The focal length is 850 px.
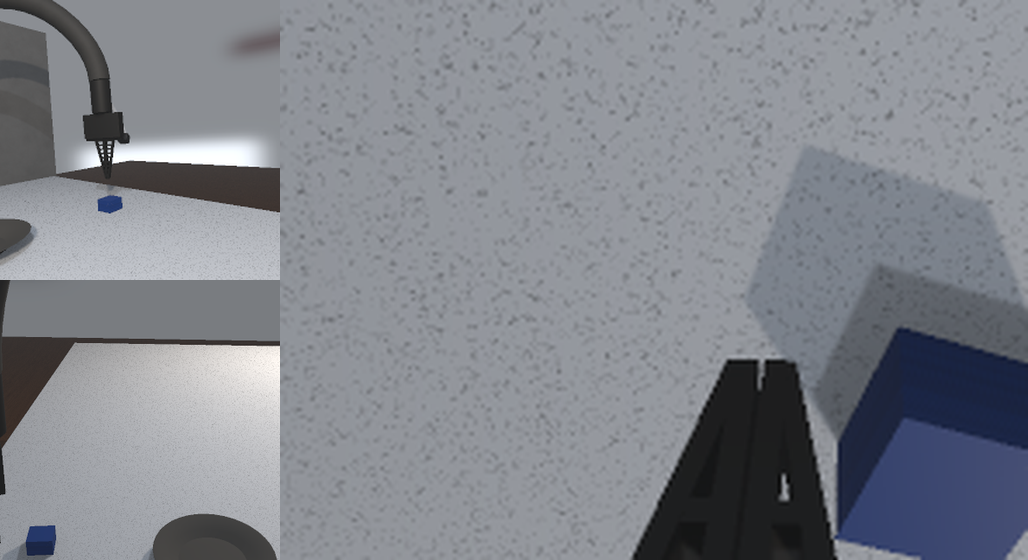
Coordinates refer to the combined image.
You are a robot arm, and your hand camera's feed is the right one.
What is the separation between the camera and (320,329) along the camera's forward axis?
205 millimetres

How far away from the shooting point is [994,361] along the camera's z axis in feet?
0.565

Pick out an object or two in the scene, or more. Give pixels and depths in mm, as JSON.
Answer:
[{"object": "block", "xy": [950, 454], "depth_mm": 159}]

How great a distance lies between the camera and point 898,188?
154mm

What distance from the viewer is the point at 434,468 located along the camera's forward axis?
0.749ft
